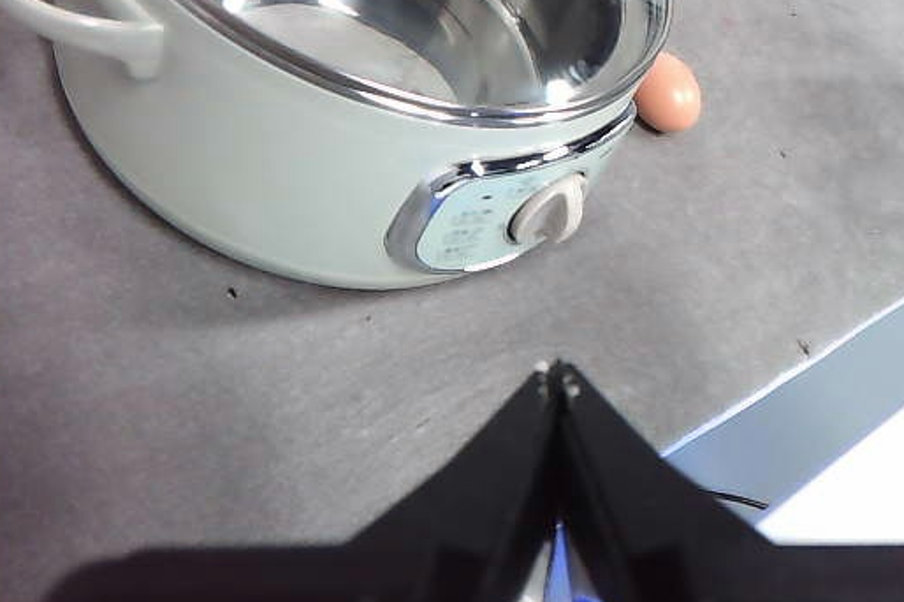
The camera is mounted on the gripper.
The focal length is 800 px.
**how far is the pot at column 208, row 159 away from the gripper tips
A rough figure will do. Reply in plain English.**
The pot at column 208, row 159 is located 8 inches from the end effector's fingertips.

